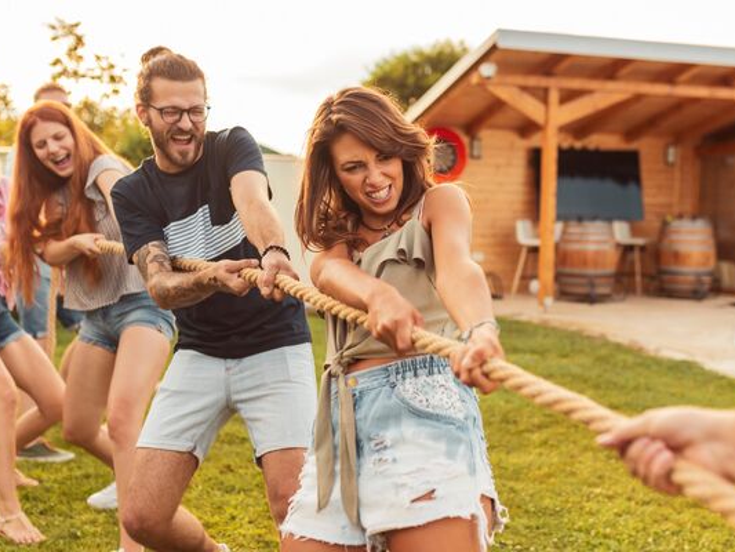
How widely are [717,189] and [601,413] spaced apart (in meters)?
14.7

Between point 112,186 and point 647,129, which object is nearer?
point 112,186

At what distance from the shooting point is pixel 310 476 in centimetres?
217

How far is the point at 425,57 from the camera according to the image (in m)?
40.2

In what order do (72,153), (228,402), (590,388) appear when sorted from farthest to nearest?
(590,388)
(72,153)
(228,402)

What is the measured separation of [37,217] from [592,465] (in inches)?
126

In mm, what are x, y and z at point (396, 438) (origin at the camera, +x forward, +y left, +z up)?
(2002, -61, -344)

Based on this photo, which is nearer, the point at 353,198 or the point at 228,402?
the point at 353,198

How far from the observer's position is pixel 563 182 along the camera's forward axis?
47.1 feet

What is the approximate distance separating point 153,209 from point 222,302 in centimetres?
39

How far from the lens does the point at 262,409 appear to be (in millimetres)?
2917

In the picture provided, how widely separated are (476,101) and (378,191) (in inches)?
444

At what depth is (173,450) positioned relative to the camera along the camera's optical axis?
112 inches

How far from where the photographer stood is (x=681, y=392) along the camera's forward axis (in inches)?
280

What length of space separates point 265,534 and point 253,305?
1663 millimetres

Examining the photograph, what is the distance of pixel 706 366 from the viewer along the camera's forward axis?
8.23 meters

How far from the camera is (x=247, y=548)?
13.4 ft

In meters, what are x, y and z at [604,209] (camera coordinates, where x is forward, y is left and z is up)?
(14.33, -3.61, 1.02)

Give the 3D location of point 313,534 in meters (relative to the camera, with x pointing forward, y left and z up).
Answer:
(2.08, 0.12, -0.57)

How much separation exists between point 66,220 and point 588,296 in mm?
9895

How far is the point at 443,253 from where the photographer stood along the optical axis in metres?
2.06

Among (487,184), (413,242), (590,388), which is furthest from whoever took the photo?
(487,184)

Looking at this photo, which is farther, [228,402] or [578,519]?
[578,519]
